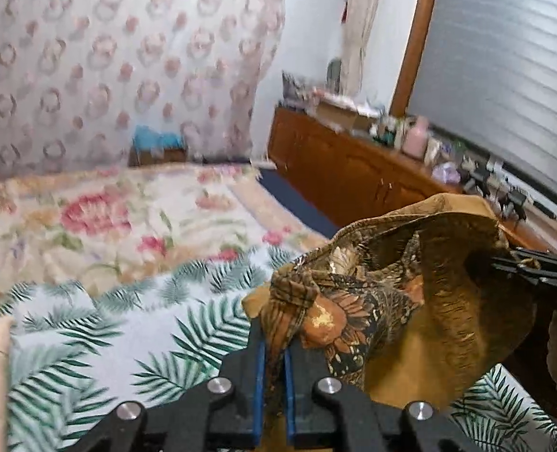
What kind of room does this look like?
A bedroom
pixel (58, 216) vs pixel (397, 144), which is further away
pixel (397, 144)
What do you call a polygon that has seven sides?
A polygon with seven sides is called a heptagon.
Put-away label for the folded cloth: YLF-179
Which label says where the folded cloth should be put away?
YLF-179
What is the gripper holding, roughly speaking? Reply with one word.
Cloth
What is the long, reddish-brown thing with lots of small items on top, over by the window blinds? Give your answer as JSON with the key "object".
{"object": "wooden cabinet"}
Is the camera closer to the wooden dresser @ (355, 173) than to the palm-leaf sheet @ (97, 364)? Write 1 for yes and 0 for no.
0
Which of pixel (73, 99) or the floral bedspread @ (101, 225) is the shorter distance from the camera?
floral bedspread @ (101, 225)
